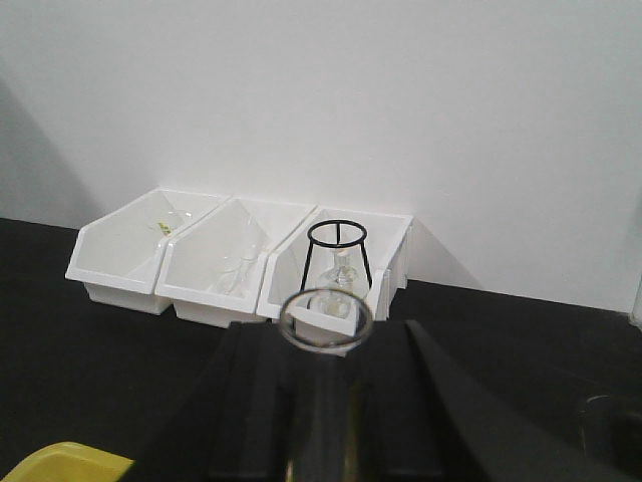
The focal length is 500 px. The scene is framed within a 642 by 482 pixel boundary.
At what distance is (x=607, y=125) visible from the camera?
2.025ft

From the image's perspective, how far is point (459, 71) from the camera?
2.141 ft

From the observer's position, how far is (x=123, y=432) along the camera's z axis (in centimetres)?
53.9

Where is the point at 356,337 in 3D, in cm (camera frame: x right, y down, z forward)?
(0.7, 2.2, 9.5)

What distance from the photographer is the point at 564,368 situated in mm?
602

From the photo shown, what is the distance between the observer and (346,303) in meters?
0.109

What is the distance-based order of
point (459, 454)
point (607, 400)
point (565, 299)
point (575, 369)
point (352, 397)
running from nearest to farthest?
point (459, 454)
point (352, 397)
point (607, 400)
point (575, 369)
point (565, 299)

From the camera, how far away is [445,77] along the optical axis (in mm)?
661

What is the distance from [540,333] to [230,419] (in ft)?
2.194

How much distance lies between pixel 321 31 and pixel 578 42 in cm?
32.6

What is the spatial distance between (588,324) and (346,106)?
1.476 feet

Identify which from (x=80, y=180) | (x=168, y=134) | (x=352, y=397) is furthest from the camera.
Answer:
(x=80, y=180)

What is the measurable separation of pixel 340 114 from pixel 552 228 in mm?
339

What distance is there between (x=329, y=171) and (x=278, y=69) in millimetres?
170

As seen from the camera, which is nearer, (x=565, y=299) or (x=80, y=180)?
(x=565, y=299)

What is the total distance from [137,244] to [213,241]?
0.162 metres

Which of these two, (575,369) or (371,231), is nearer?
(575,369)

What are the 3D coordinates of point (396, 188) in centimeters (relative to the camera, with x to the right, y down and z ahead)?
(11.8, -5.5, 75.0)

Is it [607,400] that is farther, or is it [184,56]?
[184,56]

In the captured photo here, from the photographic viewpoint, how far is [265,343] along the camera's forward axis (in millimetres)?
105

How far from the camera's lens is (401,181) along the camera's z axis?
74.3 cm

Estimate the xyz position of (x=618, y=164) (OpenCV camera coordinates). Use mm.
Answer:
(378, -77, 631)

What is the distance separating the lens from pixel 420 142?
0.708 meters
